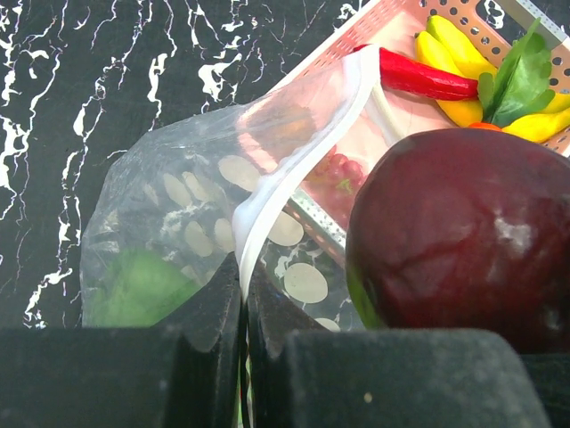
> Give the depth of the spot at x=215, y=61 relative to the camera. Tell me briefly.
The spot at x=215, y=61 has a depth from the camera of 37.6 cm.
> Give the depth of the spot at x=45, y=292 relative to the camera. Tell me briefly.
The spot at x=45, y=292 has a depth from the camera of 29.8 cm.
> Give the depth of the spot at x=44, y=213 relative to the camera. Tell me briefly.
The spot at x=44, y=213 has a depth from the camera of 31.0 cm.
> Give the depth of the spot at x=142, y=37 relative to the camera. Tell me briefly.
The spot at x=142, y=37 has a depth from the camera of 36.3 cm.
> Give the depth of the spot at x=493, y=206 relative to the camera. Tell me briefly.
The spot at x=493, y=206 has a depth from the camera of 9.6 cm.
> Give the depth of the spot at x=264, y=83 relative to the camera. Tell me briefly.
The spot at x=264, y=83 has a depth from the camera of 38.3 cm.
